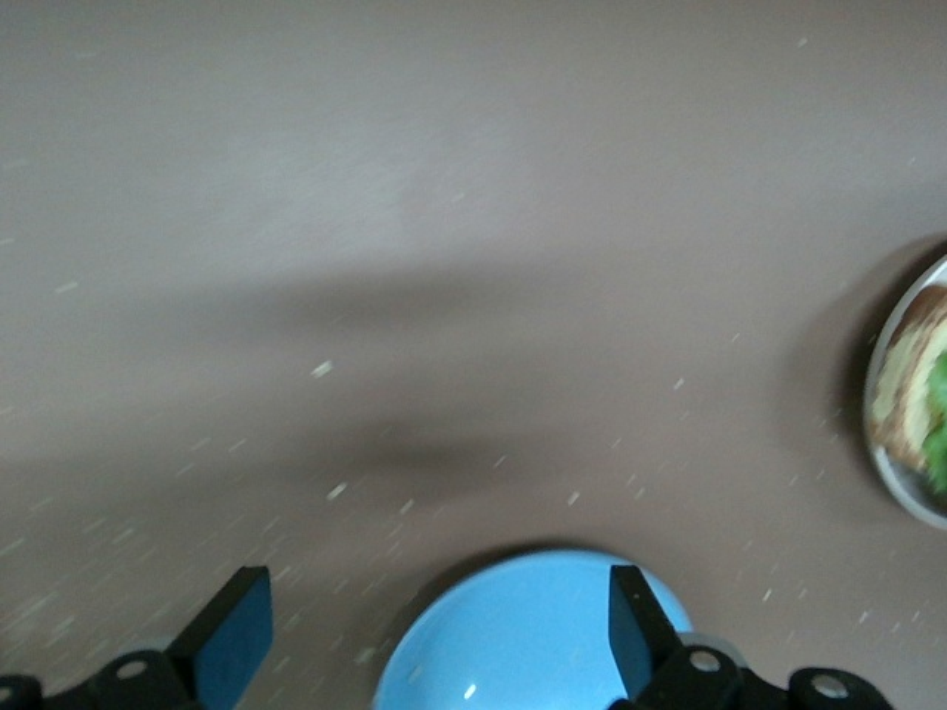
With respect to the fingers, the top bread slice is located on the right.
The planar move that aligns the end effector with the blue plate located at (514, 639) is 3.2 centimetres to the right and 12.7 centimetres down.
In the end effector frame, the vertical misalignment between the approach axis and the top bread slice is 1.5 centimetres up.
The blue plate has a depth from the camera of 35.4 centimetres.
